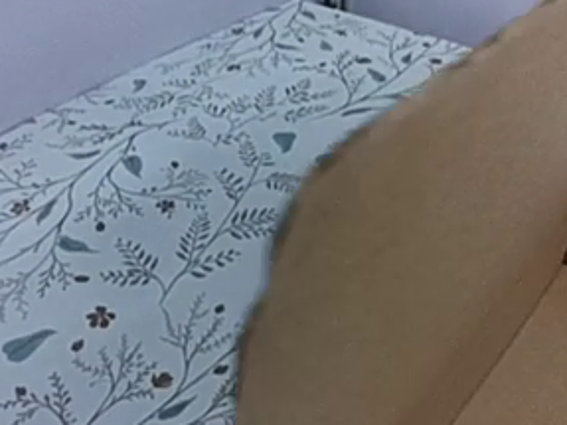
camera to the spot at (97, 178) distance pls
1: 10 inches
2: 19 inches
Answer: 2
camera to the spot at (34, 319) distance pls
1: 15 inches
2: 21 inches
Answer: 1
camera to the spot at (212, 244) distance pls
1: 9 inches
2: 17 inches
Answer: 2
